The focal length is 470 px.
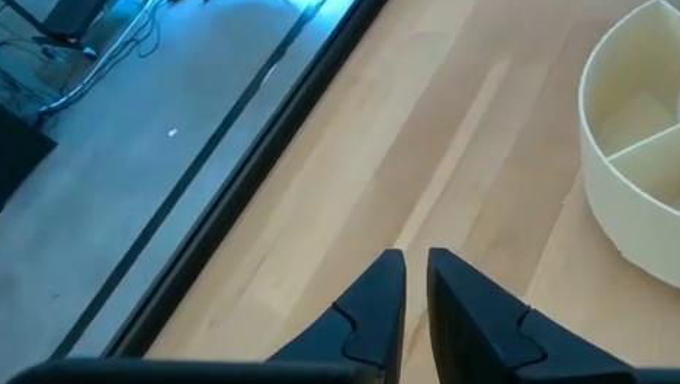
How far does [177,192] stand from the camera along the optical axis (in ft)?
6.212

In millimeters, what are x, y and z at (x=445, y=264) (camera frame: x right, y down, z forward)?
(21, 14, 94)

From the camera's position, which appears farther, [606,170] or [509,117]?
[509,117]

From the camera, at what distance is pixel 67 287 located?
73.49 inches

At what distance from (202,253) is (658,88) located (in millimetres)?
350

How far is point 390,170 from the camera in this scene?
0.375 m

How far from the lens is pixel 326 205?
38.3 centimetres

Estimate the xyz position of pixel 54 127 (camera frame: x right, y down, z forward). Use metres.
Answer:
(-1.549, -0.353, 2.635)

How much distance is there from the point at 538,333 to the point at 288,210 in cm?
34.2

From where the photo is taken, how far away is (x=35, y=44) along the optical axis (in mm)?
2935

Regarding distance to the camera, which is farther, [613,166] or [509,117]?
[509,117]

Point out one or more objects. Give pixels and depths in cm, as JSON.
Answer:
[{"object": "container", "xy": [667, 172], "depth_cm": 21.5}]

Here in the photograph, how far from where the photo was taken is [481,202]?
1.065 ft

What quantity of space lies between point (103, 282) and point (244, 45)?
122.7 centimetres

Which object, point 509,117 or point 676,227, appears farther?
point 509,117

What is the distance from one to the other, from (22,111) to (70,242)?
38.59 inches

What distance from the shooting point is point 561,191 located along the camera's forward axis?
0.998ft

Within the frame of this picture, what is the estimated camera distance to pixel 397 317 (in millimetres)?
74
